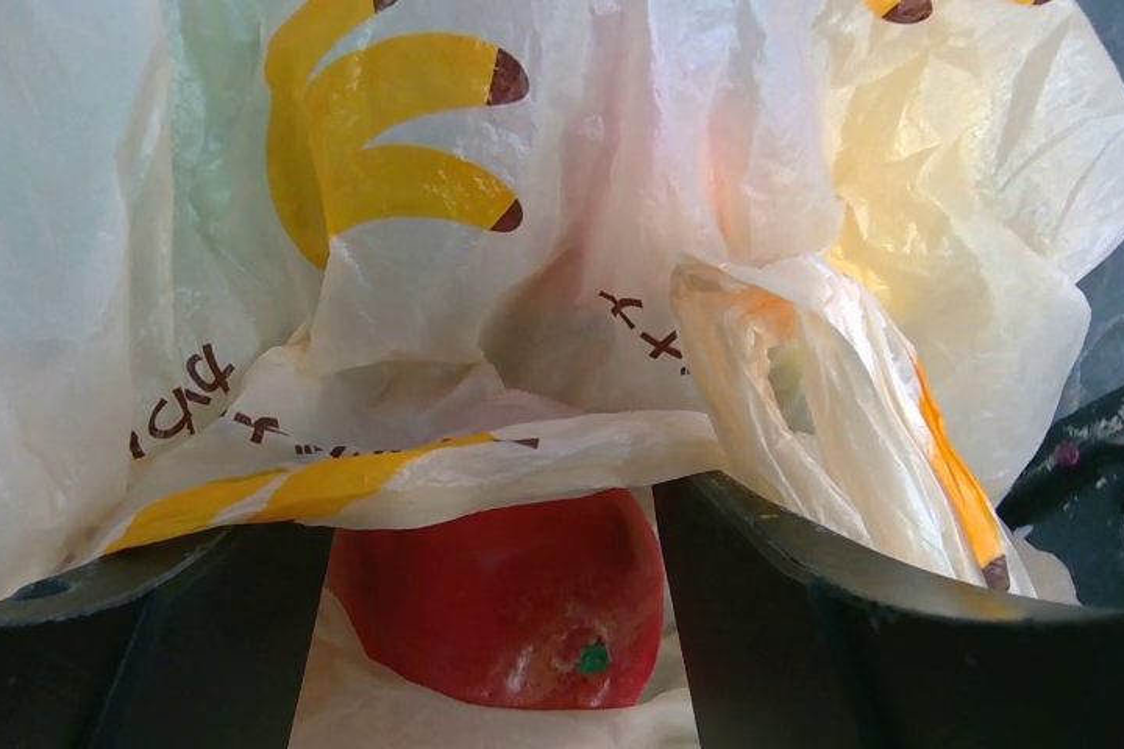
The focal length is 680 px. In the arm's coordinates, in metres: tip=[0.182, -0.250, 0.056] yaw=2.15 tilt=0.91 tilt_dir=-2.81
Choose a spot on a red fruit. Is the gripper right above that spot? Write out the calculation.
Red fruit: pixel (505, 599)
Spot straight below the gripper: (495, 460)
Error right in the picture ≈ -0.005 m
Error up in the picture ≈ -0.023 m
Picture right, in the arm's axes = (cos(yaw), sin(yaw)) = (cos(2.15), sin(2.15)) = (-0.547, 0.837)
Picture up, in the arm's axes = (-sin(yaw), cos(yaw)) = (-0.837, -0.547)
Move = error right × picture right + error up × picture up = -0.005 × (-0.547, 0.837) + (-0.023) × (-0.837, -0.547) = (0.022, 0.008) m
Target = tip + move = (0.182, -0.250) + (0.022, 0.008) = (0.204, -0.242) m
Length of the move = √(0.022² + 0.008²) = 0.023 m
Lined up (within 0.02 m)? 0.023 ≥ 0.02, so no
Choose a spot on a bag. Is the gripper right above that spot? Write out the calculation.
Bag: pixel (247, 234)
Spot straight below the gripper: (495, 460)
Error right in the picture ≈ -0.051 m
Error up in the picture ≈ 0.048 m
Picture right, in the arm's axes = (cos(yaw), sin(yaw)) = (cos(2.15), sin(2.15)) = (-0.547, 0.837)
Picture up, in the arm's axes = (-sin(yaw), cos(yaw)) = (-0.837, -0.547)
Move = error right × picture right + error up × picture up = -0.051 × (-0.547, 0.837) + 0.048 × (-0.837, -0.547) = (-0.012, -0.069) m
Target = tip + move = (0.182, -0.250) + (-0.012, -0.069) = (0.170, -0.319) m
Length of the move = √((-0.012)² + (-0.069)²) = 0.070 m
Lined up (within 0.02 m)? 0.070 ≥ 0.02, so no
